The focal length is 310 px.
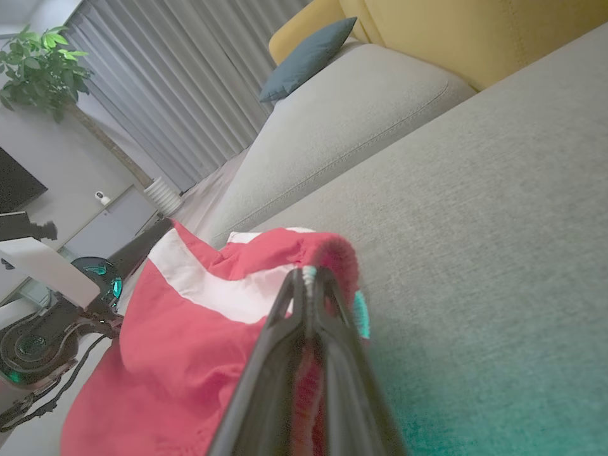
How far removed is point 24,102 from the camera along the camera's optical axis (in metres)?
2.786

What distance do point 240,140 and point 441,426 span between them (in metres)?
3.948

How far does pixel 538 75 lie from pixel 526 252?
200 mm

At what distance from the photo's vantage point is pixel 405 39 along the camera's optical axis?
82.8cm

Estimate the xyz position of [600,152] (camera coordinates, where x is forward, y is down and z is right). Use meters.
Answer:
(0.140, -0.035, 0.136)

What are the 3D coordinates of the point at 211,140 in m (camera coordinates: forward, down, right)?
(3.819, -1.040, -1.098)

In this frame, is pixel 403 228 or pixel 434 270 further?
pixel 403 228

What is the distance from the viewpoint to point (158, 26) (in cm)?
325.8

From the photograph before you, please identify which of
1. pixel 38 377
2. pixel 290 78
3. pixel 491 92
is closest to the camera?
pixel 38 377

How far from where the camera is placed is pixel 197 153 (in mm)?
3913

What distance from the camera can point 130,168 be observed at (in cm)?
329.2

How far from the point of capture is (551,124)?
0.178 m

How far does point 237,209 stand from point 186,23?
3.469m

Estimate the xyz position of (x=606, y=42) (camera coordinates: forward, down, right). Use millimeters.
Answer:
(225, -137, 222)

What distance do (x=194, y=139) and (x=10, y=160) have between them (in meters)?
1.805

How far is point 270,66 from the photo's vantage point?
133.51 inches

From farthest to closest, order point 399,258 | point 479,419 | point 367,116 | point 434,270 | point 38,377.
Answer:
point 367,116, point 38,377, point 399,258, point 434,270, point 479,419

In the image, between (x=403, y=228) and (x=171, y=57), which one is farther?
(x=171, y=57)

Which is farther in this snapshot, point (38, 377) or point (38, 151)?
point (38, 151)

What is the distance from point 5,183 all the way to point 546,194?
3189 millimetres

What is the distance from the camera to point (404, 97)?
0.507m

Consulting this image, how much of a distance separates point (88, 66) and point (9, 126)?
118.2 cm

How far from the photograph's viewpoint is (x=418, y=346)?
122mm
